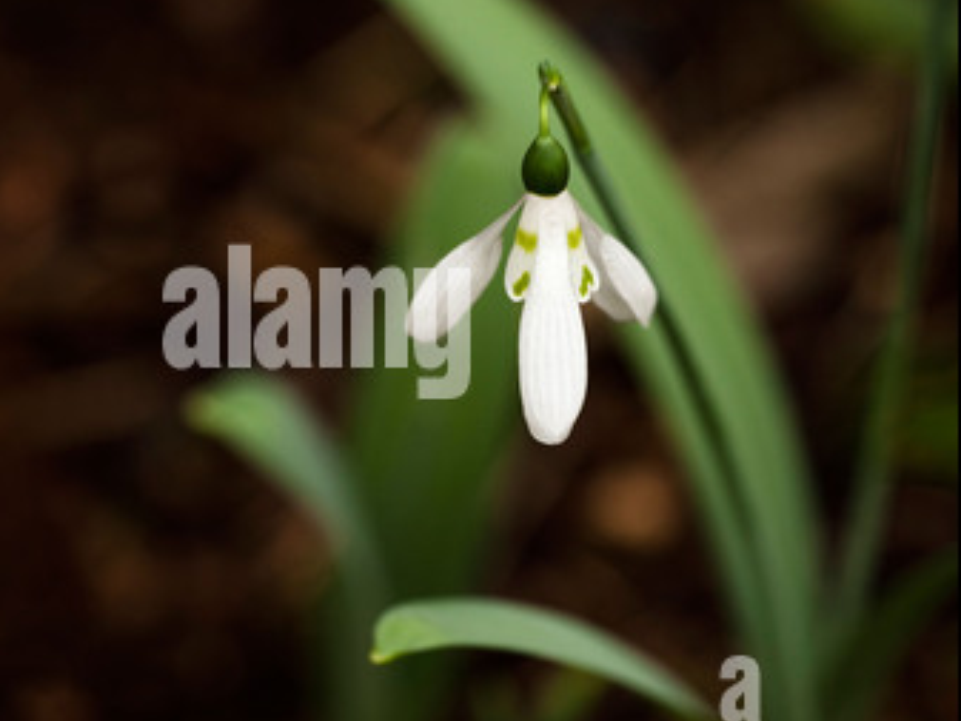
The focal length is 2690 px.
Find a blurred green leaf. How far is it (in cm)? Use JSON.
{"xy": [340, 522], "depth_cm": 31.4}
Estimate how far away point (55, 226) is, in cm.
41.8
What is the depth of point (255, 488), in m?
0.391
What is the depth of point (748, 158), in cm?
42.8
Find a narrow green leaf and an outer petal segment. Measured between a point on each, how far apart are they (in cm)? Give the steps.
Narrow green leaf: pixel (528, 642), depth ≈ 26.0 cm
Outer petal segment: pixel (551, 340), depth ≈ 23.3 cm
Offset in the image plane ≈ 2.9 cm
Depth offset = 26.0 − 23.3 = 2.7 cm
Straight-line distance = √(offset in the image plane² + depth offset²) = √(2.9² + 2.7²) = 4.0 cm
